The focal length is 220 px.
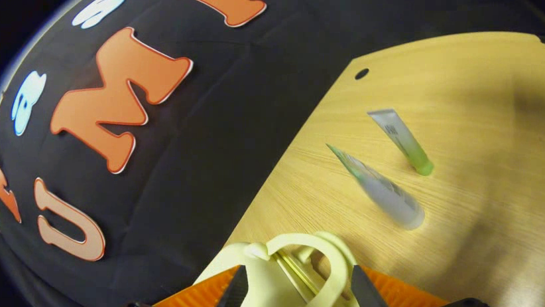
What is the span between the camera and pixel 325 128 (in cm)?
54.2

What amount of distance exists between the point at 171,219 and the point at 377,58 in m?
0.822

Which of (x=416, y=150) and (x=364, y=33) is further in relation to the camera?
(x=364, y=33)

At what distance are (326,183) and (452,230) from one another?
27.2 cm

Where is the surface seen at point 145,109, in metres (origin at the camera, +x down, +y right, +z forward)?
(-0.145, -0.344, 0.491)

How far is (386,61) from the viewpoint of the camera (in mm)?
475

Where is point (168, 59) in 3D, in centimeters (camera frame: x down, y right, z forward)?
(-30.1, -29.1, 48.5)

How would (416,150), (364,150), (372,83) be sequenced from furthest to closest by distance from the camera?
(372,83)
(364,150)
(416,150)

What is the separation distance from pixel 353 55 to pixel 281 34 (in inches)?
9.51

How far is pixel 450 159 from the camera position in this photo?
20.4 cm

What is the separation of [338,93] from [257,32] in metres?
0.337

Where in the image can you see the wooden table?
(503, 135)

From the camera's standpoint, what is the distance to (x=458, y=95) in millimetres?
235

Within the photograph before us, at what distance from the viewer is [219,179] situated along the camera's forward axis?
605 mm

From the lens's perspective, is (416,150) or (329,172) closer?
(416,150)

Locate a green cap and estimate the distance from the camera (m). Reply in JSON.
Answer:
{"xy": [424, 167], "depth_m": 0.214}

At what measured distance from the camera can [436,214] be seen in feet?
0.600

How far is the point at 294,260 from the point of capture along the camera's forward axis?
0.252 meters

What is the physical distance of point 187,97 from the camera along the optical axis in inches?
20.91
